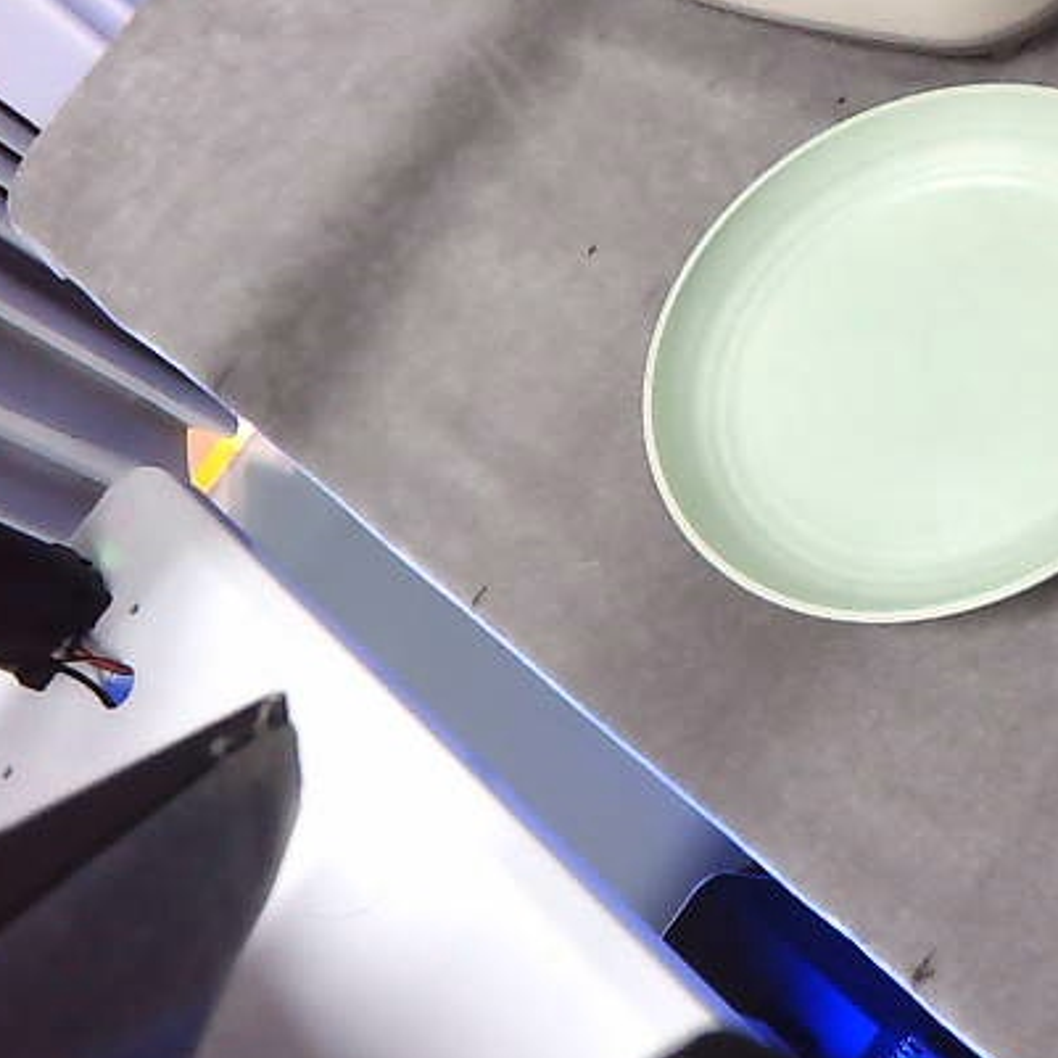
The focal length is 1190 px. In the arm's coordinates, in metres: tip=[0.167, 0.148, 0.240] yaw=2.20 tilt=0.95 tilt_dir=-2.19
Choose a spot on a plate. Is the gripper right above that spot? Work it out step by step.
Plate: pixel (937, 352)
Where the gripper would land: (1052, 985)
Error right in the picture ~ -0.008 m
Error up in the picture ~ 0.200 m
Picture right, in the arm's axes = (cos(yaw), sin(yaw)) = (cos(2.20), sin(2.20)) = (-0.589, 0.808)
Picture up, in the arm's axes = (-sin(yaw), cos(yaw)) = (-0.808, -0.589)
Move = error right * picture right + error up * picture up = -0.008 * (-0.589, 0.808) + 0.200 * (-0.808, -0.589) = (-0.157, -0.124) m
New position = tip + move = (0.167, 0.148) + (-0.157, -0.124) = (0.010, 0.024) m
Distance to move = sqrt((-0.157)**2 + (-0.124)**2) = 0.200 m
Lined up (within 0.02 m)? 0.200 >= 0.02, so no
